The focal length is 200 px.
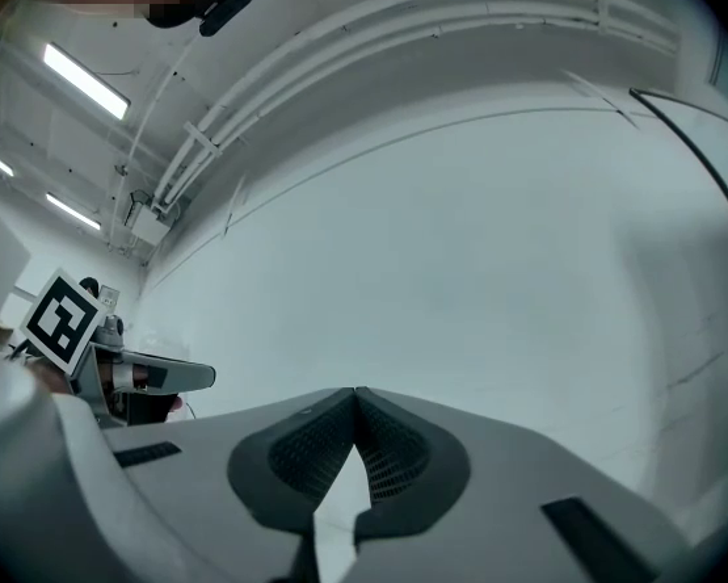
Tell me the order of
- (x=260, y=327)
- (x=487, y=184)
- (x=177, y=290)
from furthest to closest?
(x=177, y=290), (x=260, y=327), (x=487, y=184)

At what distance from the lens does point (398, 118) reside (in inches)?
35.88

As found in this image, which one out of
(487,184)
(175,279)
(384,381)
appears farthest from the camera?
(175,279)

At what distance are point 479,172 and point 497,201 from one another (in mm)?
152

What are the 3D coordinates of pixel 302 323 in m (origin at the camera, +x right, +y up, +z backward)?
(-0.213, -0.112, -0.662)

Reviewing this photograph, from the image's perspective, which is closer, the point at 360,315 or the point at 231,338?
the point at 360,315

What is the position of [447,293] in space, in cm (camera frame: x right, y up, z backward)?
(21.9, -0.6, -49.3)

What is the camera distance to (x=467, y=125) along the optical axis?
676 mm

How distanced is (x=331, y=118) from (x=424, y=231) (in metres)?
1.54

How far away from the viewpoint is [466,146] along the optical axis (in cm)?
63.7

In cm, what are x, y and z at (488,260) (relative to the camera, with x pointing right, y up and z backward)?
(33.1, 8.1, -47.3)

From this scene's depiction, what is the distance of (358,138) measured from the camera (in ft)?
3.24

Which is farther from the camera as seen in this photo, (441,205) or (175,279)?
(175,279)

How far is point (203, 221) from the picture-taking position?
1.79 metres

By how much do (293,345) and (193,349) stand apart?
0.89m

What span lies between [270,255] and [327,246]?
34.9cm

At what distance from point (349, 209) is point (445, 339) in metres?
0.61

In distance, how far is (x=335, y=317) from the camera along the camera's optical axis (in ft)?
2.02

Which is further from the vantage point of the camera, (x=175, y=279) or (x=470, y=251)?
(x=175, y=279)

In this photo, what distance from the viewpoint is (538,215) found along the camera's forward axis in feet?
1.45

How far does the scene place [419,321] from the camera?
502mm

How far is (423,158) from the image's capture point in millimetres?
707

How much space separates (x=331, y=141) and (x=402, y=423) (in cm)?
151.9
